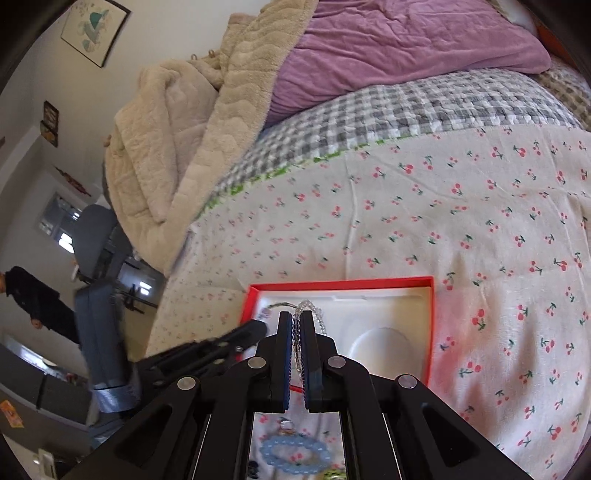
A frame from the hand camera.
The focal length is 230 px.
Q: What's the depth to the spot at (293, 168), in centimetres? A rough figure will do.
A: Approximately 33cm.
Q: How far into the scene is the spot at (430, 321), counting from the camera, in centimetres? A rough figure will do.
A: Approximately 14cm.
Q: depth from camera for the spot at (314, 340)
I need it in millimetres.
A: Approximately 89mm.
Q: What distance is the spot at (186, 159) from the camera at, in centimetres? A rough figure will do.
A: Approximately 64cm.
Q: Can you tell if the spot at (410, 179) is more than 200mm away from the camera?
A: Yep.
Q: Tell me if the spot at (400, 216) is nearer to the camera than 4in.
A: Nope.
